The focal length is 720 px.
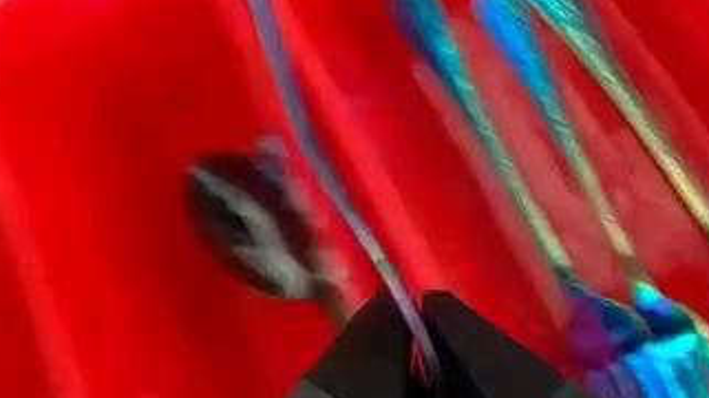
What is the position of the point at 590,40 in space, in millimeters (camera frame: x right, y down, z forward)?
(82, -55, 250)

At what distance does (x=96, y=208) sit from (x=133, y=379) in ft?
0.208

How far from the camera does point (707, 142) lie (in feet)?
0.754

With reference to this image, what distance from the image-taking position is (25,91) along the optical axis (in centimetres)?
25.3

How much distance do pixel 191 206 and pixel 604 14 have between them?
0.544 feet

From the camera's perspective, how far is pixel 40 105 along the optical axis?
0.255 m

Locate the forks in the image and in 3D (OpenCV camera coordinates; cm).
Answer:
(643,312), at (9.3, 3.6, 23.1)

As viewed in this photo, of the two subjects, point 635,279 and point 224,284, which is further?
point 224,284

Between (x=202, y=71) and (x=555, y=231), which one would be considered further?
(x=202, y=71)

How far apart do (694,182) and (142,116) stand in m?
0.206

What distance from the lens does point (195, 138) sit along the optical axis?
296mm

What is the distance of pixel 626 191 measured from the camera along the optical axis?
0.241m

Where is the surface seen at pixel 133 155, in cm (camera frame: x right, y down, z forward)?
(-8.8, -1.7, 28.5)

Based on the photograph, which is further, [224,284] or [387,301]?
[224,284]

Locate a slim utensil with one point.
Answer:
[288,91]

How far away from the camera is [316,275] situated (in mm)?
265

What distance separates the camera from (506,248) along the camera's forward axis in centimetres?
25.2

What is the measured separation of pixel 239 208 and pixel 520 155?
104 mm

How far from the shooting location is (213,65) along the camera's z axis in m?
0.290
